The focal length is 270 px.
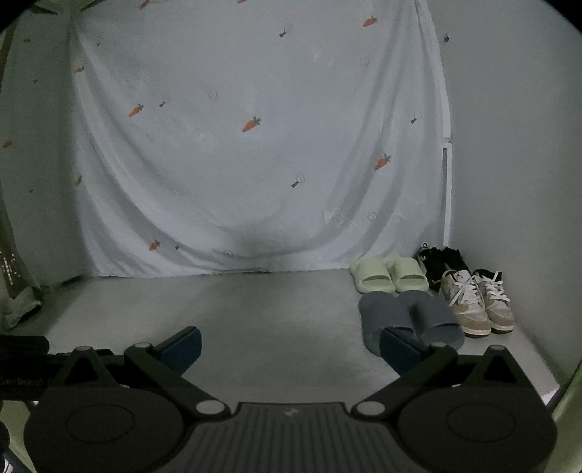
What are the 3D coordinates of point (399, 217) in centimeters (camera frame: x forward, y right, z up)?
(88.8, 36.5, 16.3)

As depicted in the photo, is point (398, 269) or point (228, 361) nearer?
point (228, 361)

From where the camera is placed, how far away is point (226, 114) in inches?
31.34

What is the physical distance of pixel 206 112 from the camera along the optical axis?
0.793 metres

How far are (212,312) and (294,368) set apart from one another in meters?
0.323

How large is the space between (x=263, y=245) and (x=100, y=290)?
0.700 meters

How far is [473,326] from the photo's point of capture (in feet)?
1.582

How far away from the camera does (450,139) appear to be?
0.791 meters

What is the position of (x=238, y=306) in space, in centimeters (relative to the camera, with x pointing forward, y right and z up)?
(73.0, -15.5, -11.8)

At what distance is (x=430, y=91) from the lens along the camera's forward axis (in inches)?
29.19

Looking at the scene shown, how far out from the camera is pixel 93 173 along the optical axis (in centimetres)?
85.6

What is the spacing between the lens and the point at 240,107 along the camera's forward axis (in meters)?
0.790

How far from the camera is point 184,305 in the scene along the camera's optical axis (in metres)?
0.752

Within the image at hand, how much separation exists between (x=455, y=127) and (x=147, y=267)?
1.288m

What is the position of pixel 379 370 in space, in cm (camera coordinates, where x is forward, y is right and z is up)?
(44.7, 15.2, -19.3)

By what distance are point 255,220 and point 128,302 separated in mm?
521

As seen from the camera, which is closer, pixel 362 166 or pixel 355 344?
pixel 355 344

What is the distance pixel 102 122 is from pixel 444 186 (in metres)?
1.347

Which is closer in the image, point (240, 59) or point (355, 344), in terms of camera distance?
point (355, 344)

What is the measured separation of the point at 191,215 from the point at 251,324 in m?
0.494

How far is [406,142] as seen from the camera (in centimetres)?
80.8
